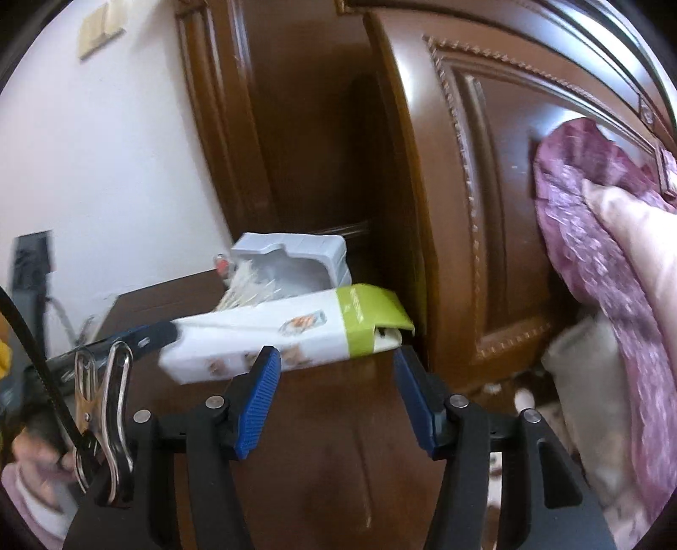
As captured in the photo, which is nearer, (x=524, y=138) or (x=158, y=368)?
(x=524, y=138)

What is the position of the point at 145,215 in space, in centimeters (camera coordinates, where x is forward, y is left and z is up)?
(28.5, 27.6, 9.7)

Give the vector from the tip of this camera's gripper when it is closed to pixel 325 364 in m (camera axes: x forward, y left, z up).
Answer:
(0.085, 0.013, -0.033)

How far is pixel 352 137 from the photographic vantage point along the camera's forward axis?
255 mm

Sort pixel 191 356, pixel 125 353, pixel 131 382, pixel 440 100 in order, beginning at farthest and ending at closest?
pixel 131 382, pixel 191 356, pixel 440 100, pixel 125 353

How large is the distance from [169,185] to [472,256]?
352mm

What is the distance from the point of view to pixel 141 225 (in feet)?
0.960

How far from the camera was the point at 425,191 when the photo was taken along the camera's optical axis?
6.20 inches

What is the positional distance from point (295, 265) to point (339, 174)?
4.89 inches

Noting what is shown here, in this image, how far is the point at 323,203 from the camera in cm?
30.1

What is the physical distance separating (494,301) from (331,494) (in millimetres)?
190

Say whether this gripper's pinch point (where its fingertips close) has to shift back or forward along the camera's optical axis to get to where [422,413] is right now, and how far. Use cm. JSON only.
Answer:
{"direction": "back", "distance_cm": 5.6}

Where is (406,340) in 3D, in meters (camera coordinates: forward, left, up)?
(0.223, -0.060, -0.051)

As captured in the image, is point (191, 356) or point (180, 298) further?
point (180, 298)

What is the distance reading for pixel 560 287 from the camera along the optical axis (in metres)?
0.185

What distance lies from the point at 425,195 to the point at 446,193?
0.016 m

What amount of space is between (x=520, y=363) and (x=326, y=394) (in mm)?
190

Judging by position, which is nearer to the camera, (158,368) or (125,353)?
(125,353)

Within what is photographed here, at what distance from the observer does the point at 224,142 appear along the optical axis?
8.86 inches

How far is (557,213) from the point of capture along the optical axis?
0.159 metres

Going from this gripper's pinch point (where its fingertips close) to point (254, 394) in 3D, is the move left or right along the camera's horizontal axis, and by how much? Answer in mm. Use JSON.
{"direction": "left", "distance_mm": 30}

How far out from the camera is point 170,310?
296 mm

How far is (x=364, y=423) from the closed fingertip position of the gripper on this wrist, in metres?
0.079

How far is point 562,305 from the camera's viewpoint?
19.1 centimetres

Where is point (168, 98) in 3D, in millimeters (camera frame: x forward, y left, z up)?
(200, 205, 222)

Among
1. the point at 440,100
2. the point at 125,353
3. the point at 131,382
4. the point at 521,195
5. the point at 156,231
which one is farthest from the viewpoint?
the point at 156,231

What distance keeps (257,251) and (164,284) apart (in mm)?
236
